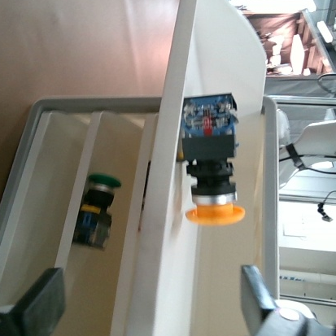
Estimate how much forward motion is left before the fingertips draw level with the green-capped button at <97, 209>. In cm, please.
16.5 centimeters

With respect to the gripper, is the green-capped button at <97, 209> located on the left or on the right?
left

